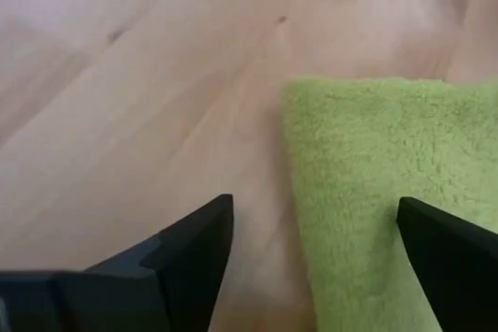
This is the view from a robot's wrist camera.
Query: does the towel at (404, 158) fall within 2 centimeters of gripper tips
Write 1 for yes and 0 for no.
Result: 0
